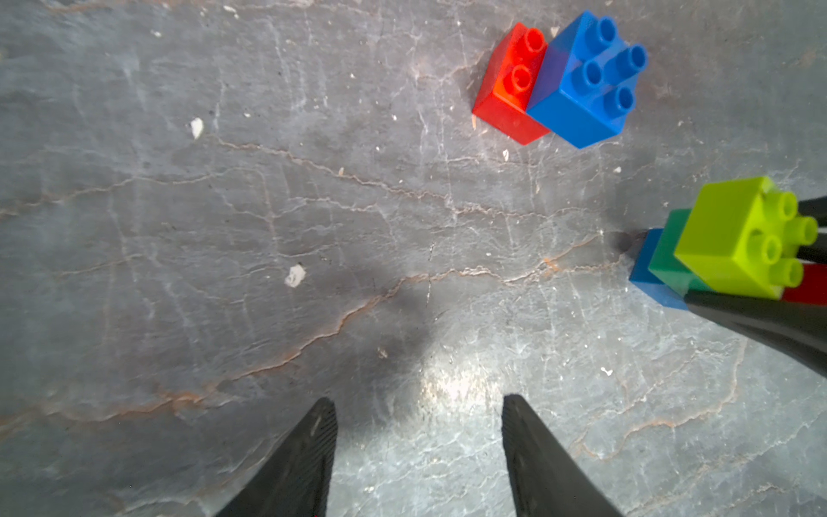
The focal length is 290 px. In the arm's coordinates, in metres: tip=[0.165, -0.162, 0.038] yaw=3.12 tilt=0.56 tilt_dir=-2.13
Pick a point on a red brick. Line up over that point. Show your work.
Red brick: at (511, 89)
Going straight down, the gripper lands at: (395, 377)
Offset right in the picture ≈ 0.042 m
Offset up in the picture ≈ 0.111 m
Picture right, in the arm's axes = (cos(yaw), sin(yaw)) = (cos(3.12), sin(3.12)) = (-1.000, 0.022)
Picture up, in the arm's axes = (-sin(yaw), cos(yaw)) = (-0.022, -1.000)
Move = offset right · picture right + offset up · picture up = 0.042 · (-1.000, 0.022) + 0.111 · (-0.022, -1.000) = (-0.044, -0.110) m
New position = tip + move = (0.165, -0.162) + (-0.044, -0.110) = (0.121, -0.272) m
Length of the move = √((-0.044)² + (-0.110)²) = 0.118 m
Lined up to begin with (within 0.02 m)? 0.118 ≥ 0.02, so no
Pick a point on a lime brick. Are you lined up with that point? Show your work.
Lime brick: at (738, 241)
Going straight down, the gripper lands at: (395, 377)
Offset right in the picture ≈ 0.118 m
Offset up in the picture ≈ 0.053 m
Picture right, in the arm's axes = (cos(yaw), sin(yaw)) = (cos(3.12), sin(3.12)) = (-1.000, 0.022)
Picture up, in the arm's axes = (-sin(yaw), cos(yaw)) = (-0.022, -1.000)
Move = offset right · picture right + offset up · picture up = 0.118 · (-1.000, 0.022) + 0.053 · (-0.022, -1.000) = (-0.119, -0.050) m
New position = tip + move = (0.165, -0.162) + (-0.119, -0.050) = (0.046, -0.212) m
Length of the move = √((-0.119)² + (-0.050)²) = 0.129 m
Lined up (within 0.02 m)? 0.129 ≥ 0.02, so no
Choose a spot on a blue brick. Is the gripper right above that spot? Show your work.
Blue brick: at (645, 275)
Going straight down, the gripper lands at: (395, 377)
Offset right in the picture ≈ 0.136 m
Offset up in the picture ≈ 0.037 m
Picture right, in the arm's axes = (cos(yaw), sin(yaw)) = (cos(3.12), sin(3.12)) = (-1.000, 0.022)
Picture up, in the arm's axes = (-sin(yaw), cos(yaw)) = (-0.022, -1.000)
Move = offset right · picture right + offset up · picture up = 0.136 · (-1.000, 0.022) + 0.037 · (-0.022, -1.000) = (-0.137, -0.034) m
New position = tip + move = (0.165, -0.162) + (-0.137, -0.034) = (0.028, -0.196) m
Length of the move = √((-0.137)² + (-0.034)²) = 0.141 m
Lined up (within 0.02 m)? 0.141 ≥ 0.02, so no
